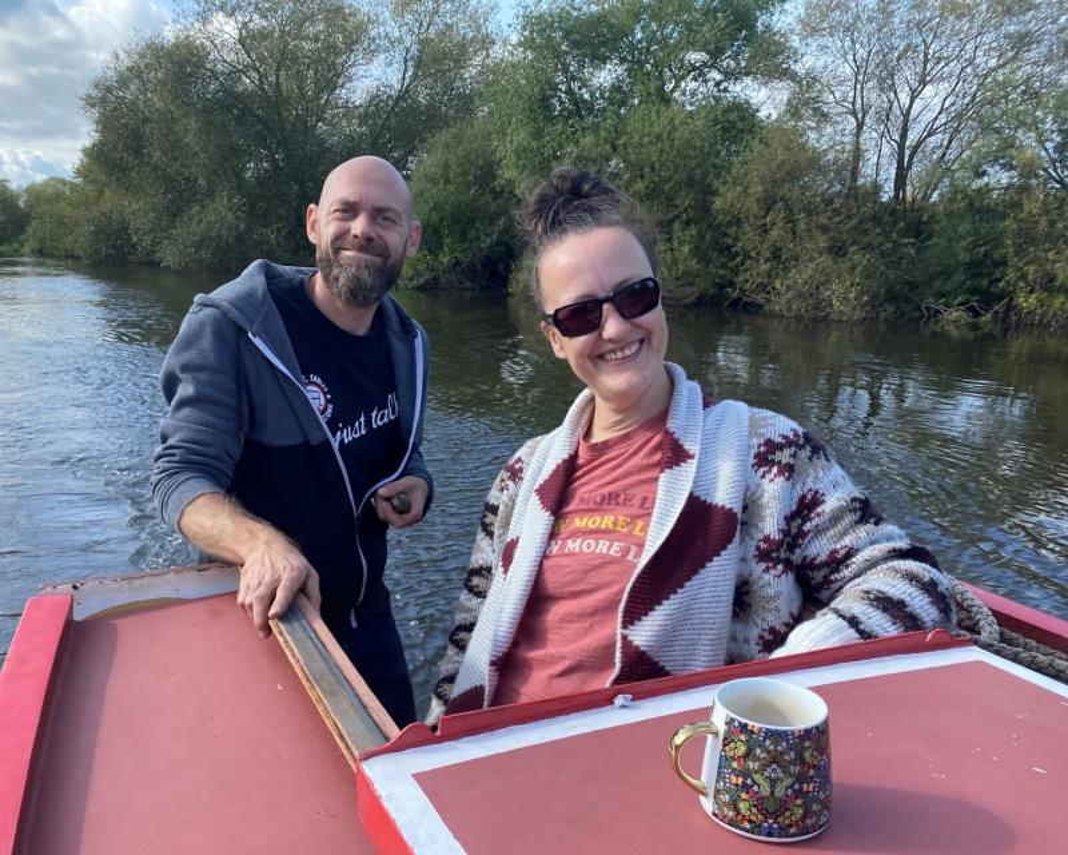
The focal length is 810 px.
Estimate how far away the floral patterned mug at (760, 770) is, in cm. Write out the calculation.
Opposite edges: (761, 677), (760, 841)
Real size ≈ 18.8 cm
Apparent size = √((761 - 760)² + (841 - 677)²) = 164 px
Distance from the camera = focal length × real size / apparent size = 810 × 18.8 / 164 = 92.9 cm
